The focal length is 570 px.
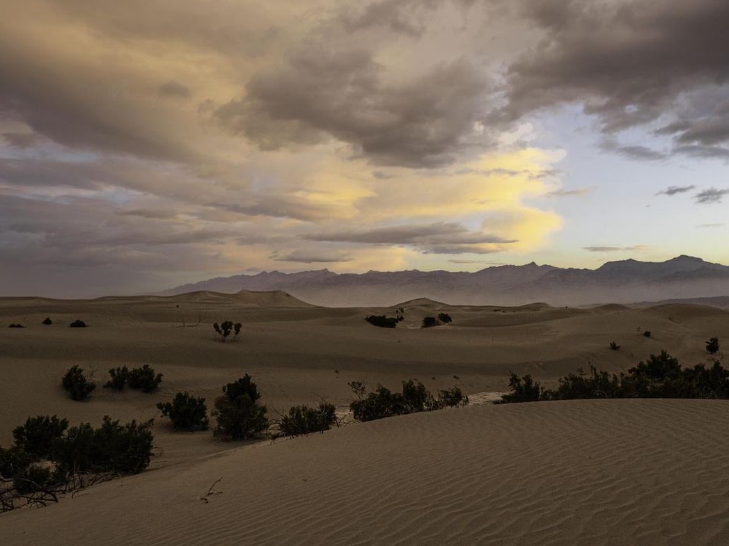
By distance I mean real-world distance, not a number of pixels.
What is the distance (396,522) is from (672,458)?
121 inches

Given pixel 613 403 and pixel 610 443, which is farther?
pixel 613 403

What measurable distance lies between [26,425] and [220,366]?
10242mm

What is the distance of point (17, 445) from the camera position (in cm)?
1023

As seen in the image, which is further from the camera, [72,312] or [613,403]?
[72,312]

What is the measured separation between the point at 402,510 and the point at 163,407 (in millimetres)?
10636

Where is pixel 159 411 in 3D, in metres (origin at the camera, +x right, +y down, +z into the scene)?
(-5.21, 3.64, 15.03)

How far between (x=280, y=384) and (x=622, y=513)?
49.6 ft

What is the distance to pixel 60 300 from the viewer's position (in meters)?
50.8

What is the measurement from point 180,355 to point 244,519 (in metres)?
17.3

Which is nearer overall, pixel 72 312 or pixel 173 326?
pixel 173 326

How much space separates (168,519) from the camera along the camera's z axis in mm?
5752

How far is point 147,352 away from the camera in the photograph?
2123cm

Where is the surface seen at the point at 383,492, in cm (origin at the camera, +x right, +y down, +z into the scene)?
(20, 214, 547)

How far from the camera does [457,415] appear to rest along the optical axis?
957cm

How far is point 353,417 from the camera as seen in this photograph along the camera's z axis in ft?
42.4

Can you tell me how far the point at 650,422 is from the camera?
24.6ft

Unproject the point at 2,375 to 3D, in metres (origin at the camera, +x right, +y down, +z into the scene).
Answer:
(-10.10, 2.98, 16.76)

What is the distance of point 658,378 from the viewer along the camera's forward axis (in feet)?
52.5

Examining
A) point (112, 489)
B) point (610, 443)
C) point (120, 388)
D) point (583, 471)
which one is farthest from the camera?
point (120, 388)

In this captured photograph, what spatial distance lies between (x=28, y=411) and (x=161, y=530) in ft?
35.3

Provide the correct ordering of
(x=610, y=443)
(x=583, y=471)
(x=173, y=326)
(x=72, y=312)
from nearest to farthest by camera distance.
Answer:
(x=583, y=471) < (x=610, y=443) < (x=173, y=326) < (x=72, y=312)

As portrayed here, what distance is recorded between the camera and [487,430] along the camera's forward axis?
26.0 feet
